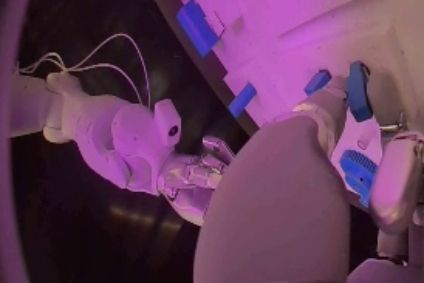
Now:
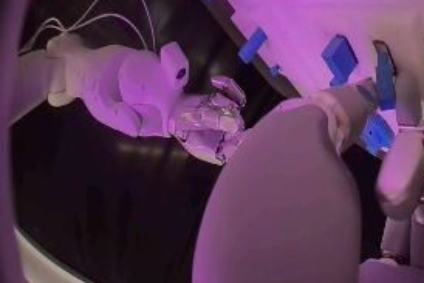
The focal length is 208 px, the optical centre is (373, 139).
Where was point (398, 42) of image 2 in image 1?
[376, 58]
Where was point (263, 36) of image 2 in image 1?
[253, 91]
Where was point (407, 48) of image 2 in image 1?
[385, 63]
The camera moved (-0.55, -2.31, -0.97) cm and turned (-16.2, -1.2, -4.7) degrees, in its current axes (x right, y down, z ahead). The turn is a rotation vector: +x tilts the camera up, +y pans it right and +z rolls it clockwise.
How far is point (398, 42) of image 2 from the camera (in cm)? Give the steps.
Match in image 1: (376, 58)
Lens distortion: too large to triangulate
Estimated depth ≈ 10.8 cm
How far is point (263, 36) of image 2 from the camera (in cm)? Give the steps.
Match in image 1: (253, 91)
Lens distortion: too large to triangulate
Estimated depth ≈ 22.2 cm
